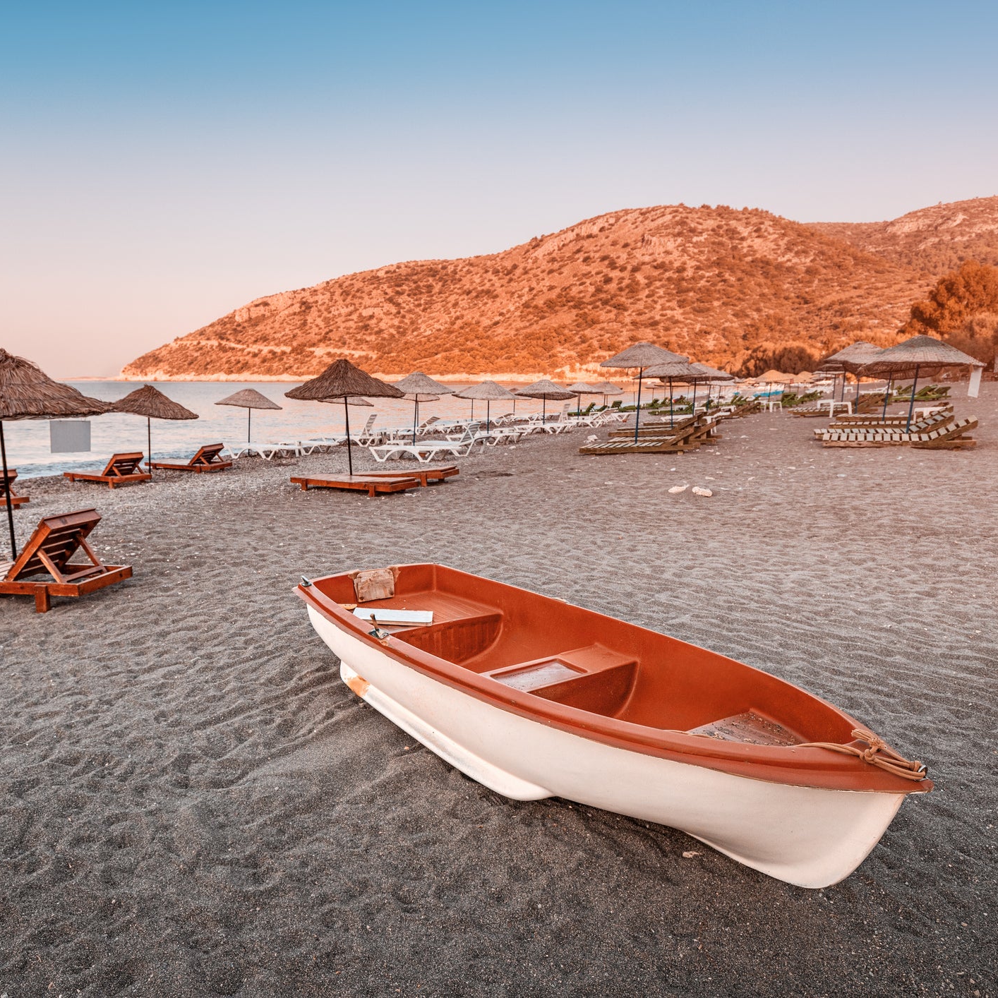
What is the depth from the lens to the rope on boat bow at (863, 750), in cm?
188.5
